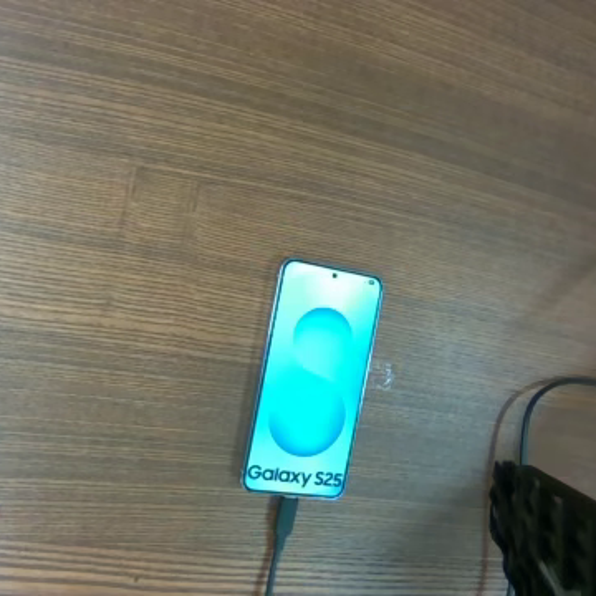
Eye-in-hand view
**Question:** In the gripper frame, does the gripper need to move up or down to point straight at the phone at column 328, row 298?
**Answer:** Down

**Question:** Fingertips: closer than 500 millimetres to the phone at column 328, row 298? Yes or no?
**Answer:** Yes

